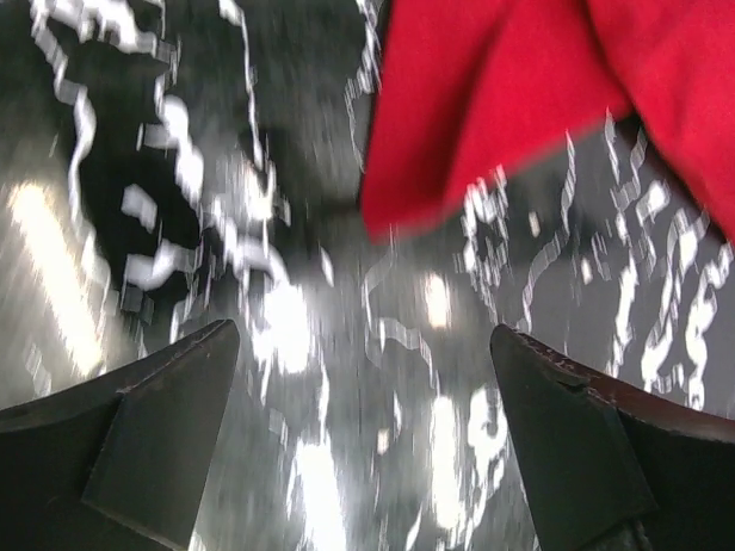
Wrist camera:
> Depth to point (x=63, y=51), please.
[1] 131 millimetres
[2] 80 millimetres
1
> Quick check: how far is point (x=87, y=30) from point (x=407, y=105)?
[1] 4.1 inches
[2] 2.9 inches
1
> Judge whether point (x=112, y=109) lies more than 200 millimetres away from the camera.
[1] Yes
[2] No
2
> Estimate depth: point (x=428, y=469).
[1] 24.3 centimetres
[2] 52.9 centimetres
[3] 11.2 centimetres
1
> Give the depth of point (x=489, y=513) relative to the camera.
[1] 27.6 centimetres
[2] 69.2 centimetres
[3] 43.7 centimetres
1
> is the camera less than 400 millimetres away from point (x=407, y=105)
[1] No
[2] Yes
2
